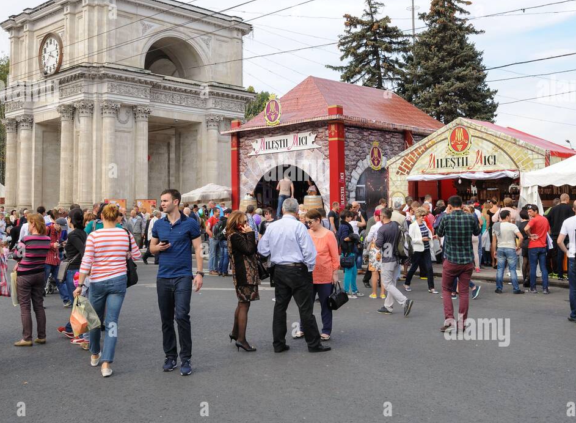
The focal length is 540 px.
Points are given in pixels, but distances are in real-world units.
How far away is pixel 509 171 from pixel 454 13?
2060 cm

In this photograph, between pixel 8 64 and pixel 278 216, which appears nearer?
pixel 278 216

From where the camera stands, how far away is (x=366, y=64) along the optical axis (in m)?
39.3

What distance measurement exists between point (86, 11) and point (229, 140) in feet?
40.3

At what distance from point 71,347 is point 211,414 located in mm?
3508

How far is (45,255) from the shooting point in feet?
25.5

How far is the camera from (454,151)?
57.1 ft

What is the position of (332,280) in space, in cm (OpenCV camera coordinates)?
(65, 100, 789)

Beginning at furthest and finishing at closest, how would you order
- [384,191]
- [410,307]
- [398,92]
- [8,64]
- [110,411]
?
1. [8,64]
2. [398,92]
3. [384,191]
4. [410,307]
5. [110,411]

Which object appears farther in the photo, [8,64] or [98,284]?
[8,64]

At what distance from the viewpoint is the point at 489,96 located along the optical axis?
107 ft

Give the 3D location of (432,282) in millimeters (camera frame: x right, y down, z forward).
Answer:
(3170, 1542, 11836)

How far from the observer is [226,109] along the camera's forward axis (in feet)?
127

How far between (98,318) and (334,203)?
42.1 ft

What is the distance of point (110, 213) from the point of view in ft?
20.5

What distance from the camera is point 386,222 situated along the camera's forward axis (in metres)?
9.96

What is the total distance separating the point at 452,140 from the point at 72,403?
14.9 metres

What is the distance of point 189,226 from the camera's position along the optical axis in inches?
249

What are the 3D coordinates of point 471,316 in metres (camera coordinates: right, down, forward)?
(3.03, 1.74, 8.93)

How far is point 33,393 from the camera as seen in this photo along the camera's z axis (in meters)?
5.43

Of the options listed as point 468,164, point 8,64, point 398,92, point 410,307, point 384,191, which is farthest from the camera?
point 8,64

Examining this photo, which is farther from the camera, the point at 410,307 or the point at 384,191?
the point at 384,191

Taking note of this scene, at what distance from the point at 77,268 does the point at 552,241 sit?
1029cm
